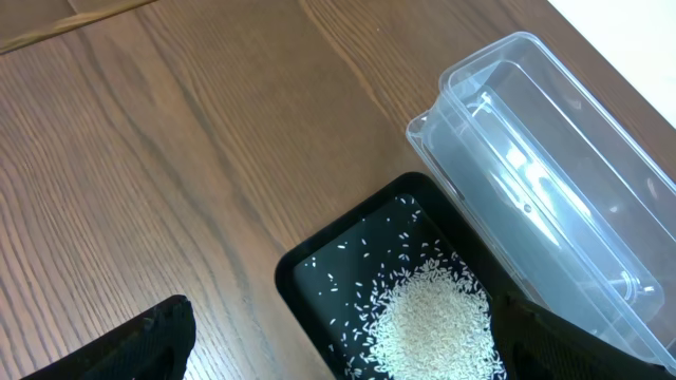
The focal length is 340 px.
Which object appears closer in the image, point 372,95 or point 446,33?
point 372,95

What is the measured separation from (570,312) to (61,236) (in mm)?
495

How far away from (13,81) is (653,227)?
68.9cm

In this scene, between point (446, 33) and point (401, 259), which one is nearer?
point (401, 259)

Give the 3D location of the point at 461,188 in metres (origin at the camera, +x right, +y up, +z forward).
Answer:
(0.135, 0.003, 0.385)

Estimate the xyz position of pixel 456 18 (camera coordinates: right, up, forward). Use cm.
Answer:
(16.5, 24.4, 48.3)

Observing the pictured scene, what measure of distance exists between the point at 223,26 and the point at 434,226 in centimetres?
35.3

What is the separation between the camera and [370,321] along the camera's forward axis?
334 mm

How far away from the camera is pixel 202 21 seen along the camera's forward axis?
0.426 meters

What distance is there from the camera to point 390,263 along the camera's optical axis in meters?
0.355

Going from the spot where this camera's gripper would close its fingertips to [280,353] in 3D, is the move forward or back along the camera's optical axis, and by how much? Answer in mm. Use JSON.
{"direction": "forward", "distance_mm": 219}

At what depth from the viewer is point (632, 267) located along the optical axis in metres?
0.384

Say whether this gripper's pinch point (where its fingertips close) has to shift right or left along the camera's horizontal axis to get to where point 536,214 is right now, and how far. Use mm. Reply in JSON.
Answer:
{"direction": "right", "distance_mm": 175}

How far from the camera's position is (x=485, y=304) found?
13.92 inches

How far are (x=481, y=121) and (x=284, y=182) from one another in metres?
0.258

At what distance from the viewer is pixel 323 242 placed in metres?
0.352

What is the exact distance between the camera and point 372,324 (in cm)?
33.3

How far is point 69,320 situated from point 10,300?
2.15 inches

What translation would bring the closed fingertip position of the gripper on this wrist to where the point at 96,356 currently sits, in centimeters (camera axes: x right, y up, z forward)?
(-4.4, 0.3, -3.2)

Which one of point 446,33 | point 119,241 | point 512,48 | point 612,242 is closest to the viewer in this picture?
point 119,241

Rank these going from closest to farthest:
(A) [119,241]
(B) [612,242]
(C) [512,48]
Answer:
1. (A) [119,241]
2. (C) [512,48]
3. (B) [612,242]

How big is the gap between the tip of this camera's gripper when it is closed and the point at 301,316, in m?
0.250

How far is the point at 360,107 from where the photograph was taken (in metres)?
0.414

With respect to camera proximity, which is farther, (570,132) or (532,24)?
(532,24)

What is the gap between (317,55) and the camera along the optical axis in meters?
0.430

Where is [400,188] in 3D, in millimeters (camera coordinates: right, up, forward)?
(67, 3, 383)

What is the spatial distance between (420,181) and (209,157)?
233 mm
